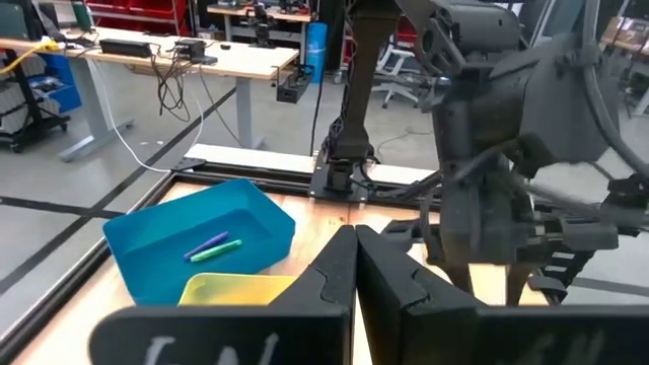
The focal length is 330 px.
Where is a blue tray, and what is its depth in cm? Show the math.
Position in the image: (154, 234)
Endpoints: (120, 270), (282, 210)
Size in the image = √((282 - 120)² + (270 - 210)²) = 173 px
Real size ≈ 27.6 cm
Depth = focal length · real size / size in the image = 330 · 27.6 / 173 = 52.6 cm
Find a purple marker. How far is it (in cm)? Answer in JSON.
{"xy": [215, 241], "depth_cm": 57.8}
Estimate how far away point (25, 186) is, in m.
2.127
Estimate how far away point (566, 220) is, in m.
0.253
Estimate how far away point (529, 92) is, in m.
0.200
